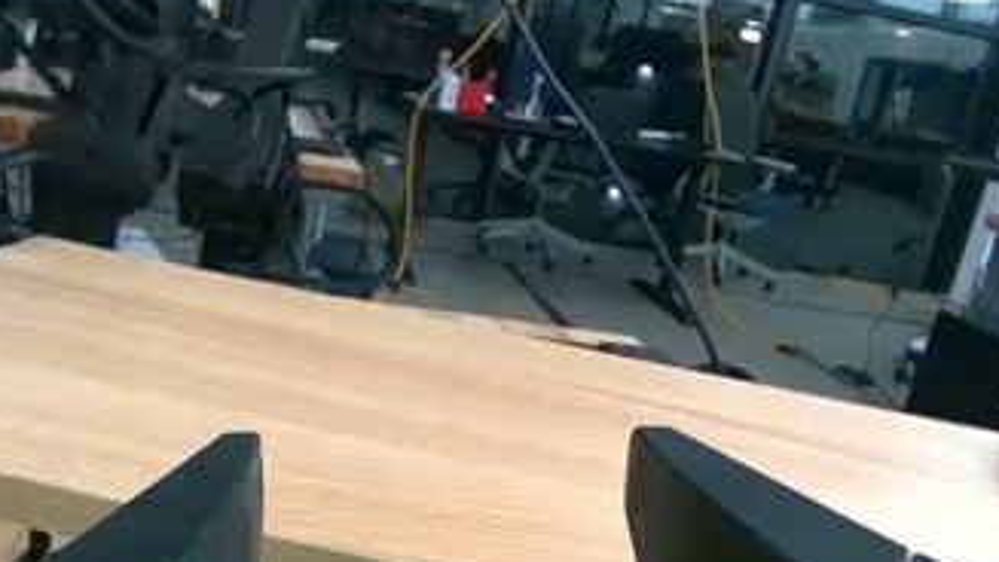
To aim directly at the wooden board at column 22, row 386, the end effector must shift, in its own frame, down.
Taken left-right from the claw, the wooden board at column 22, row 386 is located 10.6 cm left.
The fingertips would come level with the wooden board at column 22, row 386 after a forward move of 15.2 cm.
